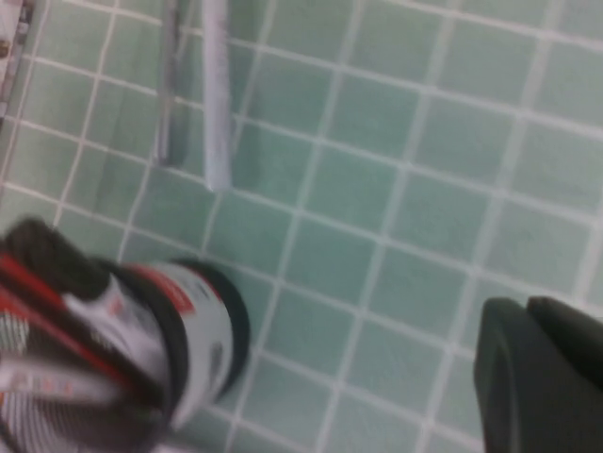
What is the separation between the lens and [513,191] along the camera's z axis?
0.938 feet

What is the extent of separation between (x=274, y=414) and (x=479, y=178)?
166 millimetres

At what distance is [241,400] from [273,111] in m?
0.162

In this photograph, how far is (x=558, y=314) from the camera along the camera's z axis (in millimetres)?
103

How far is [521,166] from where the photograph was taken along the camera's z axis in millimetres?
285

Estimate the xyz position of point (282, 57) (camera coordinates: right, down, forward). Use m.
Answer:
(-0.007, -0.098, 0.319)

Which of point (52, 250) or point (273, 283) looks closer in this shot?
point (52, 250)

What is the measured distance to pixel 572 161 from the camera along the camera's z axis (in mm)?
279

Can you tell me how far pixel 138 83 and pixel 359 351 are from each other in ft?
0.660

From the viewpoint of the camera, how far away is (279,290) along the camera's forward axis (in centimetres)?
31.5

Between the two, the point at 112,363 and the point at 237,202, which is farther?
the point at 237,202

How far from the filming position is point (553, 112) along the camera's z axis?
0.926 feet

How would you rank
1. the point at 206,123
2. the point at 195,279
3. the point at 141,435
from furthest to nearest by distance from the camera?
1. the point at 206,123
2. the point at 195,279
3. the point at 141,435

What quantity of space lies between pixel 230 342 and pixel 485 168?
0.156 m

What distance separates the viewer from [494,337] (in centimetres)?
10.5

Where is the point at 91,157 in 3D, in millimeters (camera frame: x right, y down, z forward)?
(-122, -46, 346)

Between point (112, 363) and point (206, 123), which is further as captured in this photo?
point (206, 123)

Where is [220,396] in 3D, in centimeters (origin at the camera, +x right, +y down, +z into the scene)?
(-4.1, 9.1, 31.8)

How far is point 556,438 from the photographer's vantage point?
66 millimetres

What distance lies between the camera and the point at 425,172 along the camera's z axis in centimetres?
29.7

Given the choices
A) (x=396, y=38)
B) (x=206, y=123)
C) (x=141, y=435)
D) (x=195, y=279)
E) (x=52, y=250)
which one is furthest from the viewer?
(x=206, y=123)

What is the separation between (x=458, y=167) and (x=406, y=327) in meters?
0.087

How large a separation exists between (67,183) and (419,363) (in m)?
0.232
